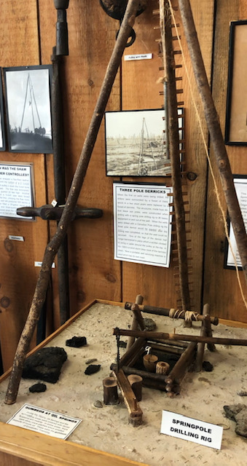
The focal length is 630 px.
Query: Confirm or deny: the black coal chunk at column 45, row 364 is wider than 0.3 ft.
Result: Yep.
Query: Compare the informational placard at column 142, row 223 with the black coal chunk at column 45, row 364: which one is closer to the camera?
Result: The black coal chunk.
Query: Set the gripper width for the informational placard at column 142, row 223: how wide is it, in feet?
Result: Around 0.6 ft.
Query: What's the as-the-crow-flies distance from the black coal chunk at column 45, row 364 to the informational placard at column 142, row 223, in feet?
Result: Around 1.8 ft.
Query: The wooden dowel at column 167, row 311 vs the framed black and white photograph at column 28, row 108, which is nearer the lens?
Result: The wooden dowel.
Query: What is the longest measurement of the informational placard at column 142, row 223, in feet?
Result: Around 0.8 ft.
